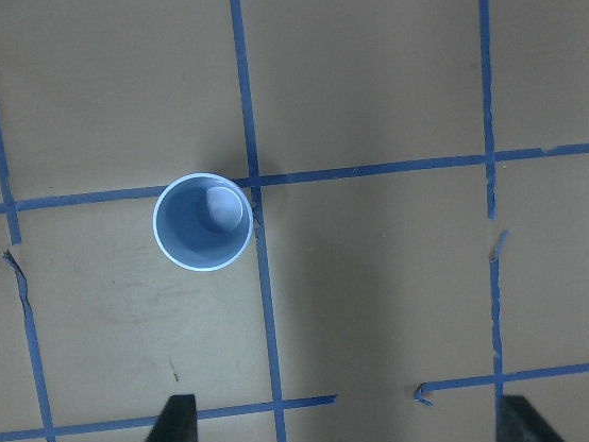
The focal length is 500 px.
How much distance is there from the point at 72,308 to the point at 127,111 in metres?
0.21

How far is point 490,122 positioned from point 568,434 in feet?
1.21

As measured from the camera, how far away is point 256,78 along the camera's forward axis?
1.605 ft

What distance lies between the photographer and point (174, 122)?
1.623ft

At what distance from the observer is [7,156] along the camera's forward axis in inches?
19.50

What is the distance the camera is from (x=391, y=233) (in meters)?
0.52

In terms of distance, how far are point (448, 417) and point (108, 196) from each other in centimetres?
43.6

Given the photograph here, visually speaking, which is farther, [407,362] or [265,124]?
[407,362]

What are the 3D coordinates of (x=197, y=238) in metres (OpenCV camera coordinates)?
(-0.094, 0.017, 0.488)

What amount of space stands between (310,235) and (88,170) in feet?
0.76

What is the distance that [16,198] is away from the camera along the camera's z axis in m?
0.50

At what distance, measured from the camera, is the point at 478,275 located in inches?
20.69

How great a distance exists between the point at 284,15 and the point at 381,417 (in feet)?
1.43

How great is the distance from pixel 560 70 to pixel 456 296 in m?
0.25

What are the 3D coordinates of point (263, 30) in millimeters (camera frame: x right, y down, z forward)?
(-30, -183, 482)

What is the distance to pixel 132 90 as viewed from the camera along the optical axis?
488mm

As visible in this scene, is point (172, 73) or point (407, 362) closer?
point (172, 73)

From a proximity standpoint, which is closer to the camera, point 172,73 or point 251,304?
point 172,73

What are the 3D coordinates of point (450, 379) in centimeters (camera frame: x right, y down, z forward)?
(17.3, 17.6, 54.3)

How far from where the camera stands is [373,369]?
1.770 ft

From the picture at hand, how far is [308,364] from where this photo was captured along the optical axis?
1.764 ft
